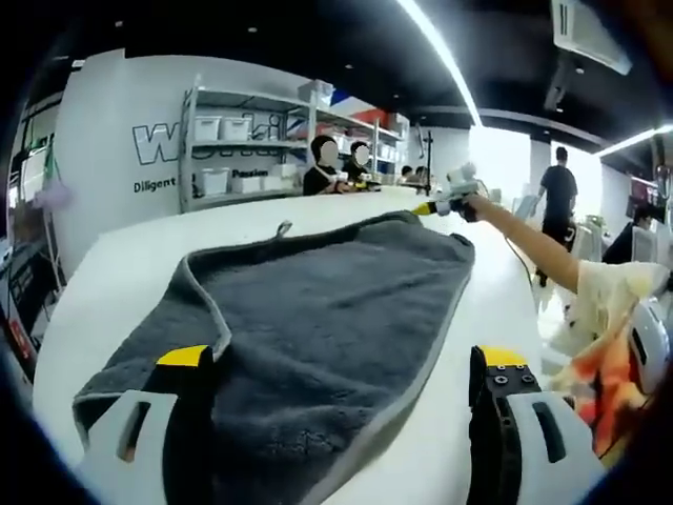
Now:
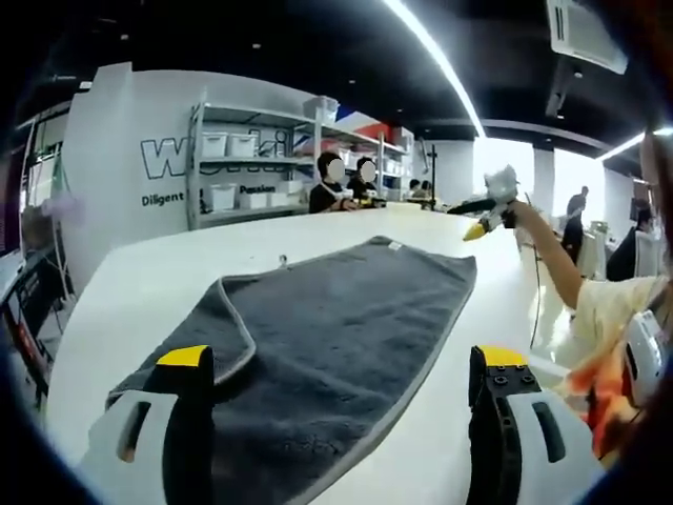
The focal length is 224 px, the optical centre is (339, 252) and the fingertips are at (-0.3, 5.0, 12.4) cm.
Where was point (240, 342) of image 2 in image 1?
[213, 331]
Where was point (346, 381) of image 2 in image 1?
[341, 375]
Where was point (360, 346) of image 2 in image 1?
[355, 334]
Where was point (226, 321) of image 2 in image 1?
[198, 307]
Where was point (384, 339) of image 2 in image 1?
[382, 324]
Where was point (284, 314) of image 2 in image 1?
[266, 297]
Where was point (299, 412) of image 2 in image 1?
[286, 413]
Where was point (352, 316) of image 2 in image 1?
[344, 299]
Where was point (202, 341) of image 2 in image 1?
[175, 332]
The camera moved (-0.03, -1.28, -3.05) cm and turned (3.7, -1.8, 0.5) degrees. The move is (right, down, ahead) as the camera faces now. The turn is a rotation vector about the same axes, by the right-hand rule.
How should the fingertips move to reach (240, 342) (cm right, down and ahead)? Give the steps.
Same point in image 1: (213, 331)
Lens distortion: too large to triangulate
Depth by eye ≈ 21.2 cm
Right of the camera ≈ -10.9 cm
Down from the camera ≈ 9.8 cm
From the fingertips = (right, down, depth) - fingertips = (-10.9, 9.8, 21.2) - (-0.3, 5.0, 12.4) = (-10.6, 4.8, 8.8) cm
If I closed now, would that point be between the fingertips? no
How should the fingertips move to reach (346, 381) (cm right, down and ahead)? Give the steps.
Same point in image 1: (341, 375)
Lens distortion: too large to triangulate
Depth by eye ≈ 18.1 cm
Right of the camera ≈ 0.6 cm
Down from the camera ≈ 11.8 cm
From the fingertips = (right, down, depth) - fingertips = (0.6, 11.8, 18.1) - (-0.3, 5.0, 12.4) = (0.9, 6.8, 5.7) cm
If I closed now, would that point be between the fingertips? no
